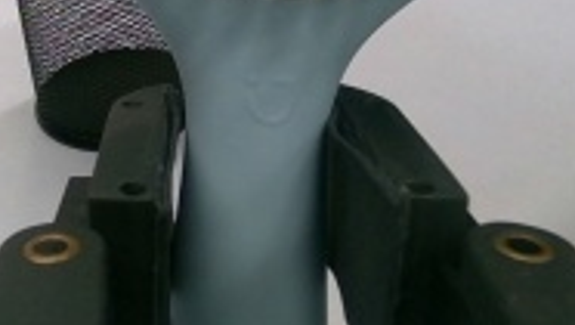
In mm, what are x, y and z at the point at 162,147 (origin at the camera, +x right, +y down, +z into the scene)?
(-17, -2, 88)

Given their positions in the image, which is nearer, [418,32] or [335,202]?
[335,202]

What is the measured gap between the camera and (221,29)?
8.7cm

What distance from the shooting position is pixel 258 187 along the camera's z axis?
92 mm

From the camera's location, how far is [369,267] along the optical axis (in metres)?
0.09

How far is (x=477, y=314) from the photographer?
0.241ft

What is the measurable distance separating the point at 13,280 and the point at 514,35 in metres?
0.37

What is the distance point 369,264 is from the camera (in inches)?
3.43

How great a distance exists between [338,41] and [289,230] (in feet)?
0.09

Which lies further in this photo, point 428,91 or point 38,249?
point 428,91

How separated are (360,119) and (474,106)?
249mm

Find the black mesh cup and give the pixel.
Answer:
(88,41)

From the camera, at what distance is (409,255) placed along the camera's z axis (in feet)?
0.27

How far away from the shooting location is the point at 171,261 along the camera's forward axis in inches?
3.82

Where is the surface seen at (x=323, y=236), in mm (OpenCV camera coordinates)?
(5, 10, 99)

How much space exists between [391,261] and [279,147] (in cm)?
2.1

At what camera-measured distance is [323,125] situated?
95 mm
